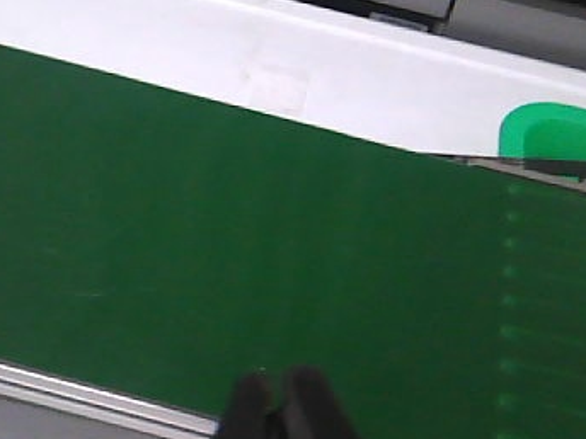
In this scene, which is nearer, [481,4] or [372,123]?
[372,123]

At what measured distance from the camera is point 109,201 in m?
0.325

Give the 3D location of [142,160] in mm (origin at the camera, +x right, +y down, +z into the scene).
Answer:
(-62, -24, 341)

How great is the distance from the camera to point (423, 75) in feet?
1.675

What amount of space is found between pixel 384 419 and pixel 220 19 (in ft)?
1.014

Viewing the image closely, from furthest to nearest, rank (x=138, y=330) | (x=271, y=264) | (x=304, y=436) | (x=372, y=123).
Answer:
(x=372, y=123)
(x=271, y=264)
(x=138, y=330)
(x=304, y=436)

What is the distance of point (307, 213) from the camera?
33.7 centimetres

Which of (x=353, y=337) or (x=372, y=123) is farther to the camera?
(x=372, y=123)

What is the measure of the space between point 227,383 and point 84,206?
9.2 cm

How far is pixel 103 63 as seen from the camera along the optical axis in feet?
1.559

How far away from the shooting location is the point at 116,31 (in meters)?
0.493

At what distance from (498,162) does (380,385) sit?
0.134 meters

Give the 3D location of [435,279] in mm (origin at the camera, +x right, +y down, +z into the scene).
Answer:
(55, 23, 326)

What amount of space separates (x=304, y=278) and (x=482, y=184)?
97mm

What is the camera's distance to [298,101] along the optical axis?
48.0cm

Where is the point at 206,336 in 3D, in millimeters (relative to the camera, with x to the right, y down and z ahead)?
(-30, 41, 294)

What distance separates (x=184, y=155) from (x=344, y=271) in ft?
0.274

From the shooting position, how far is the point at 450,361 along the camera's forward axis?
0.303 metres

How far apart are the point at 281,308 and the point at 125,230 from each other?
6.7cm

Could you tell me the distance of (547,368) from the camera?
1.009 feet

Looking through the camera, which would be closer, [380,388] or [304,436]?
[304,436]

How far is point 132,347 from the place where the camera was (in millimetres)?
286

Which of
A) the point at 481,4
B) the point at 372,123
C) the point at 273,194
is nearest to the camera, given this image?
the point at 273,194
